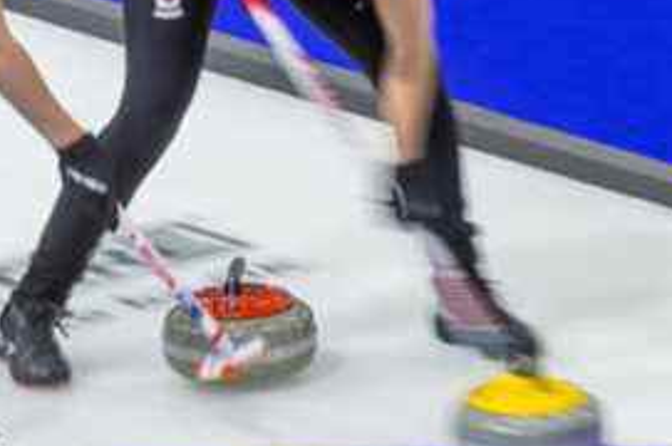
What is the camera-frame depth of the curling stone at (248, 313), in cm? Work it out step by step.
Edges: (161, 325), (317, 325)
Real span parallel to the image plane ≈ 28.6 cm
Span in the image = 317 - 161 = 156 px
Focal length ≈ 8590 px
Distance from the camera = focal length · real span / span in the image = 8590 · 28.6 / 156 = 1574.8 cm
